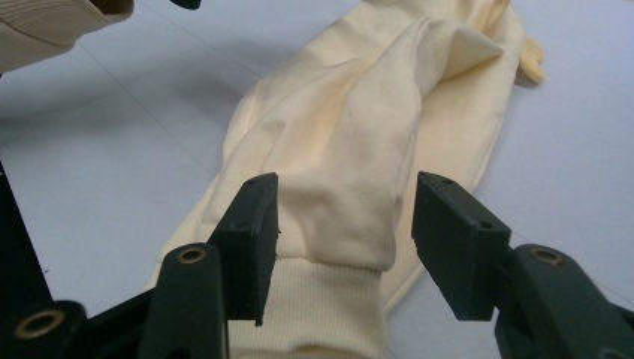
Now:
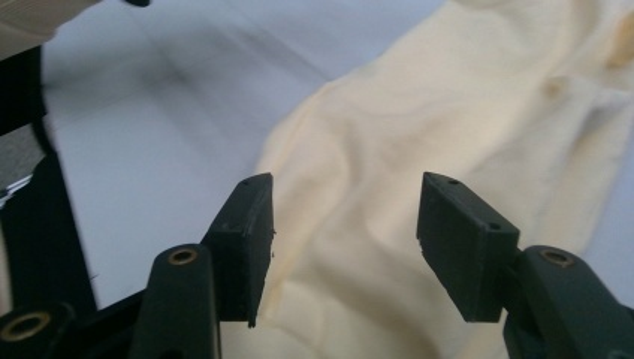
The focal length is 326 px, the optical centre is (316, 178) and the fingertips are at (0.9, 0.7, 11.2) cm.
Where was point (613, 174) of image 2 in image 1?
[498, 126]
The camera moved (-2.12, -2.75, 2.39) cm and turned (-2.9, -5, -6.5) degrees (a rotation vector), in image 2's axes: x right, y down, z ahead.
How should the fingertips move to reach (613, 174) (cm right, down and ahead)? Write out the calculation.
Same point in image 1: (498, 126)
Lens distortion: small
Without the rotation = (498, 126) rotated by (2.9, 5, 6.5) degrees = (545, 130)
Disparity in x = 545 - 613 = -68 px
Pixels from centre = 545 - 316 = 229 px
Depth = (focal length × move right - pixels from centre × move ahead) / disparity = (326 × (-2.12) - 229 × 2.39) / (-68) = (-691.12 - 547.31) / (-68) = -1238.43 / (-68) = 18.2 cm
Right of the camera ≈ 16.8 cm
Down from the camera ≈ -0.3 cm
Offset = (right, down, depth) - fingertips = (16.8, -0.3, 18.2) - (0.9, 0.7, 11.2) = (15.9, -1.0, 7.0) cm
Would closing now pinch that exact spot? no
